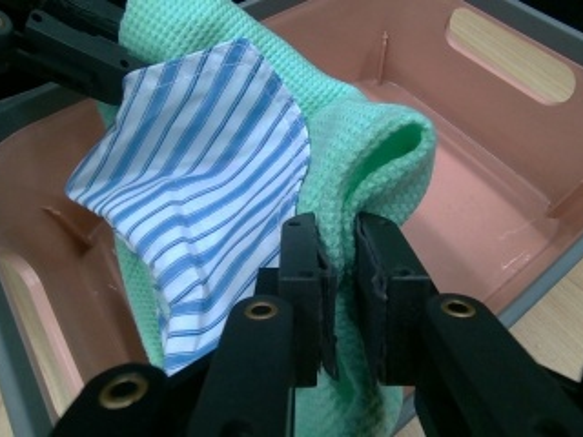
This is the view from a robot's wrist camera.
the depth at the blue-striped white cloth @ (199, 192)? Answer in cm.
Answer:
14.1 centimeters.
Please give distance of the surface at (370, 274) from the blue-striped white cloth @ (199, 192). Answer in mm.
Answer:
81 millimeters.
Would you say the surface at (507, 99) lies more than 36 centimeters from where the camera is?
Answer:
Nope.
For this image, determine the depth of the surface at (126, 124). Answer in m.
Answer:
0.134 meters.
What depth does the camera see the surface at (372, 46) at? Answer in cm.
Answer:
27.8 centimeters.
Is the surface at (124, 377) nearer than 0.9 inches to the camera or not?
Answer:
Nope.
